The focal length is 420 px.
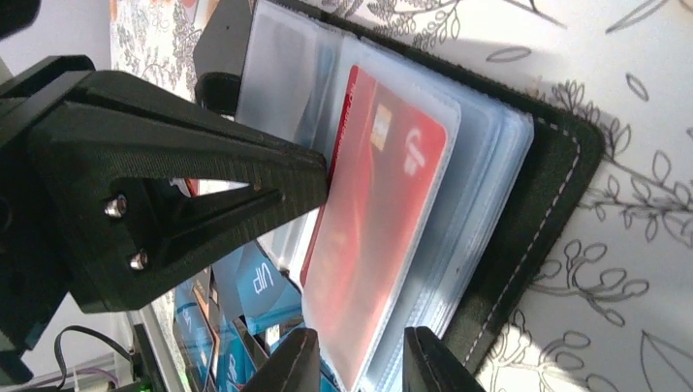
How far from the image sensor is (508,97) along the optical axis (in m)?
0.09

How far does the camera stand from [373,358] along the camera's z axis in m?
0.12

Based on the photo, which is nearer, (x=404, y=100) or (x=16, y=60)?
(x=404, y=100)

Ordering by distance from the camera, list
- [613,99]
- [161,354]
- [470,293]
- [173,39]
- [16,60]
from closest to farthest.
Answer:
1. [613,99]
2. [470,293]
3. [173,39]
4. [161,354]
5. [16,60]

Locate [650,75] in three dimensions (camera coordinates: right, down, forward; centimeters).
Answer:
(5.3, -2.1, 7.1)

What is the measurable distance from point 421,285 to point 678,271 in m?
0.05

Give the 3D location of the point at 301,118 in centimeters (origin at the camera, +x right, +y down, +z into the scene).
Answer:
(-1.6, -2.8, 15.1)

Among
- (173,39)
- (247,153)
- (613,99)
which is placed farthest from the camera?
(173,39)

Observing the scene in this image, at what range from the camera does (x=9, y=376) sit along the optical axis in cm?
11.3

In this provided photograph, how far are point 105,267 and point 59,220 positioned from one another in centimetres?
2.0

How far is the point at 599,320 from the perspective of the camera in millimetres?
82

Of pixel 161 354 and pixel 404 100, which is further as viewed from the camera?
pixel 161 354

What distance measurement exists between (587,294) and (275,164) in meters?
0.09

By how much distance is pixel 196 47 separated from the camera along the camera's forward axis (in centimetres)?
25.6

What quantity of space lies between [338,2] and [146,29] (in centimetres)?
28.0

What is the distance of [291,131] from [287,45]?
0.03 meters

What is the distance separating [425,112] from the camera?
0.315ft

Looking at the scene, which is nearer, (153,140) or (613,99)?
(613,99)

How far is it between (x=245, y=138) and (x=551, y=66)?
90mm

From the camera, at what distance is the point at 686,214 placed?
68mm

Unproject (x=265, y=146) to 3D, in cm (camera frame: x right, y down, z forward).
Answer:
(-2.6, -1.6, 13.6)

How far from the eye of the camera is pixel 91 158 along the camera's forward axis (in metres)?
0.11

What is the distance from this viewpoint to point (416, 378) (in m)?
0.08
